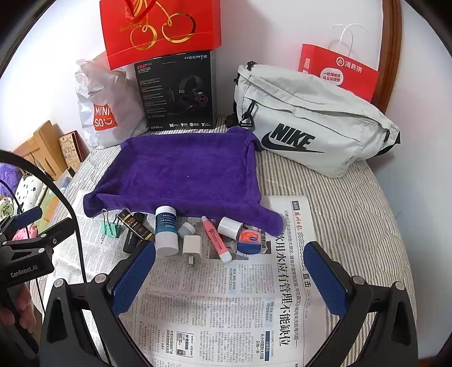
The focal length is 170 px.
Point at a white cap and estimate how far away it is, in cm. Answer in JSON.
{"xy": [230, 227], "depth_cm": 25.3}
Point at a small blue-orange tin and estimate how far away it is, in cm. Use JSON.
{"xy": [249, 240], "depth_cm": 24.6}
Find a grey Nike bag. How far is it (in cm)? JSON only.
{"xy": [310, 121], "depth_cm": 30.3}
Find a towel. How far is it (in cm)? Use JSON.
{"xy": [184, 172], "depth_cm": 35.9}
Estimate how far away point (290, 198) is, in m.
0.309
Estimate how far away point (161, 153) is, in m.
0.401
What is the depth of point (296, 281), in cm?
21.5
